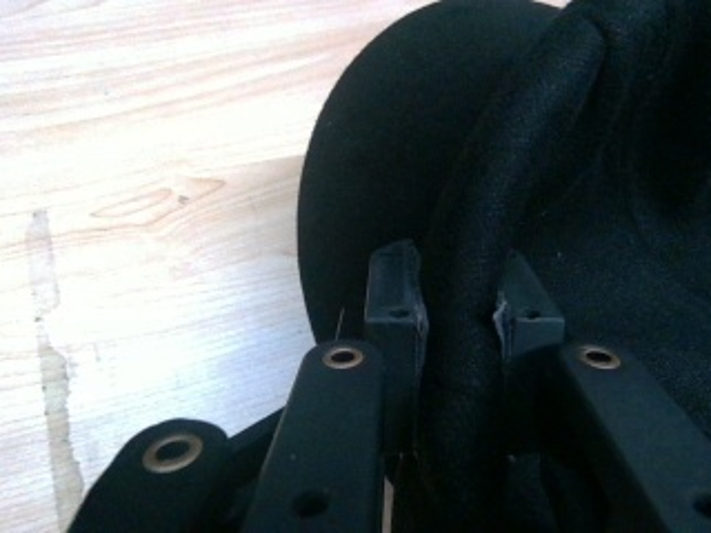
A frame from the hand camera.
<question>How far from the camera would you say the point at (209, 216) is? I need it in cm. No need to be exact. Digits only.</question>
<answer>24</answer>
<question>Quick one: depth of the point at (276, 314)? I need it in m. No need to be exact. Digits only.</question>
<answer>0.21</answer>
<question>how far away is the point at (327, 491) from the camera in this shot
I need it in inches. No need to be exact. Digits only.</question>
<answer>2</answer>
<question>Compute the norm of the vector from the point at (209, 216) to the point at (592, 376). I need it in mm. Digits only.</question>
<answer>205</answer>
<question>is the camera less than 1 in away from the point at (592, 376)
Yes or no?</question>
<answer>no</answer>
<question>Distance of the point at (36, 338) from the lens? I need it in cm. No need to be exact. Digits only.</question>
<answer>20</answer>
